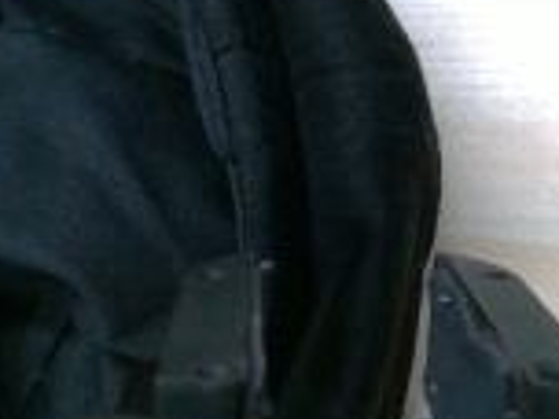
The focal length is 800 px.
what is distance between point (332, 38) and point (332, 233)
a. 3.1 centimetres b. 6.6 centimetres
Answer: a
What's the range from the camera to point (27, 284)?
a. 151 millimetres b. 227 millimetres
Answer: a
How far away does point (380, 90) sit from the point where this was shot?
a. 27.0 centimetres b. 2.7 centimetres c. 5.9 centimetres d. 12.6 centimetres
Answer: d
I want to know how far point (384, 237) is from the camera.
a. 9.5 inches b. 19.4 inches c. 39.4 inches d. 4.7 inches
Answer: d
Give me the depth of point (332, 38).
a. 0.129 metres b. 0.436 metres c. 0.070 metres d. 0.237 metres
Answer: a
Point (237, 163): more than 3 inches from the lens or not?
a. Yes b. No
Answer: a
